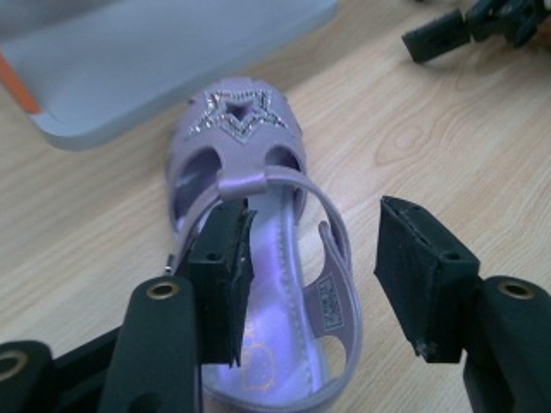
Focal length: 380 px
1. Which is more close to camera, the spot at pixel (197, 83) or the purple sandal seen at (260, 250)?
the purple sandal seen at (260, 250)
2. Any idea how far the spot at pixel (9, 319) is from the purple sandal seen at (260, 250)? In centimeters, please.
11.3 cm
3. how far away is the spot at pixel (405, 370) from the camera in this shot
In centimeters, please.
16.3 cm
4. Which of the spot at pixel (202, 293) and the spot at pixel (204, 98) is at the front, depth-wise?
the spot at pixel (202, 293)
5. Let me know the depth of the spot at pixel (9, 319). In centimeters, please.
16.1 cm
